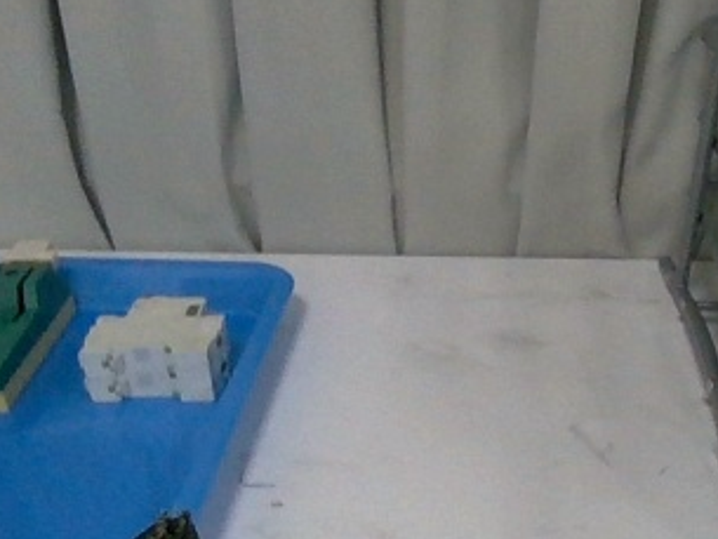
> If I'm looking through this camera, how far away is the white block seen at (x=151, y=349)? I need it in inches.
Approx. 22.8in.
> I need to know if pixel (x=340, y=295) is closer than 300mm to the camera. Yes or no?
No.
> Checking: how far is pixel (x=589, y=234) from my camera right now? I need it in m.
Approx. 0.727m.
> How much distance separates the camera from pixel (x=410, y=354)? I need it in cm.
Approx. 63.2cm.
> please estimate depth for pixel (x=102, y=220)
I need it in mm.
Approx. 783mm.
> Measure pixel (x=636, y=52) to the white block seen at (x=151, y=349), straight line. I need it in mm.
Approx. 383mm.
